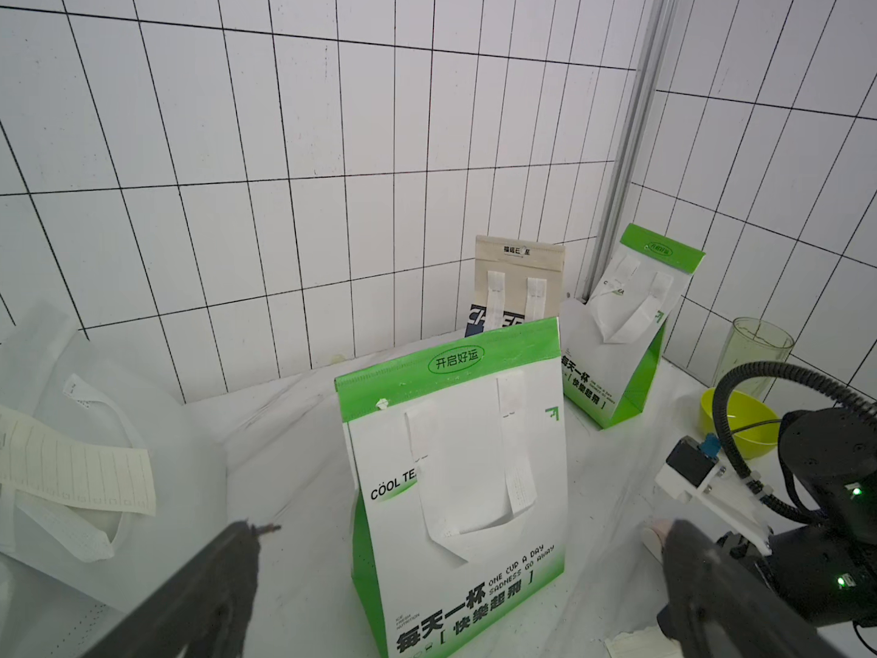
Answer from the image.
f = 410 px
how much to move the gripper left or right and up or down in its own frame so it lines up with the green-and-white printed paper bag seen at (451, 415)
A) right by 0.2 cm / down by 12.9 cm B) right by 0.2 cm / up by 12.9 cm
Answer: A
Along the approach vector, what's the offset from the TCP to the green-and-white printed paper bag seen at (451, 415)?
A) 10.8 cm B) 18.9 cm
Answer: B
